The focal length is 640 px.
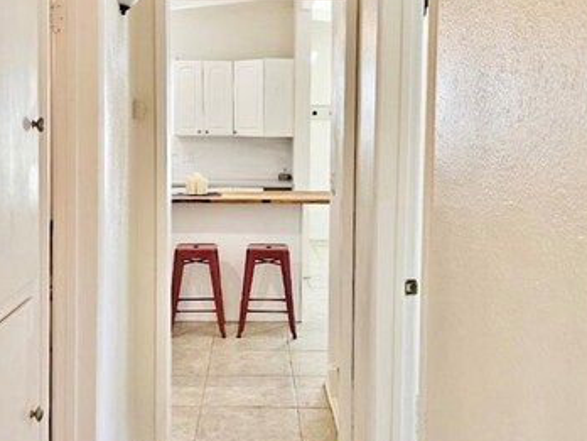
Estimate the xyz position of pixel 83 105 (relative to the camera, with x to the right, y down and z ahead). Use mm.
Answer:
(-673, -367, 1973)

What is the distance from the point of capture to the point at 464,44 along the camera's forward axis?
1.34 meters

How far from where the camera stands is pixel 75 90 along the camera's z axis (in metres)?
1.96

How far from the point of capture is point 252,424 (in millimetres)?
3311

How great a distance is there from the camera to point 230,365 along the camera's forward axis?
4070 mm

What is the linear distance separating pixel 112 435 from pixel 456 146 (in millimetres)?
1696

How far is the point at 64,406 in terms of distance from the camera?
2.09 meters

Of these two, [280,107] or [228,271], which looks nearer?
[228,271]

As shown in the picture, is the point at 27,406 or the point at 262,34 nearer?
the point at 27,406

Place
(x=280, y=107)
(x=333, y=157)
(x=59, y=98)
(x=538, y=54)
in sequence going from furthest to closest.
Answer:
(x=280, y=107) > (x=333, y=157) > (x=59, y=98) > (x=538, y=54)

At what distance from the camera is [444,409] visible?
1510 millimetres

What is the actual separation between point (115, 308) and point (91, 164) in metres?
0.63

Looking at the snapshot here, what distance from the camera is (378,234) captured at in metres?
2.35

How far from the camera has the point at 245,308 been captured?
4.58 meters

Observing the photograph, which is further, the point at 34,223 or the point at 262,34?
the point at 262,34

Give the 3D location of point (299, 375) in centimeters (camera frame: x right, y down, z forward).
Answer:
(3, 93, 395)

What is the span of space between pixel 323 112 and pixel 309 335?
365cm

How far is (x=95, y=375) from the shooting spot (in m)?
2.11

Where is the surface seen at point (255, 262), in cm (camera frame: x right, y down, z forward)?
(-28, 29, 459)

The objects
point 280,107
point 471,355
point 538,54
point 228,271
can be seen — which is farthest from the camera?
point 280,107

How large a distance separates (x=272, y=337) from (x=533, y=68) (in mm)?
3795

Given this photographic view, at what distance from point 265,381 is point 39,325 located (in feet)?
8.45

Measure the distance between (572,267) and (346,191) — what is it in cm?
198
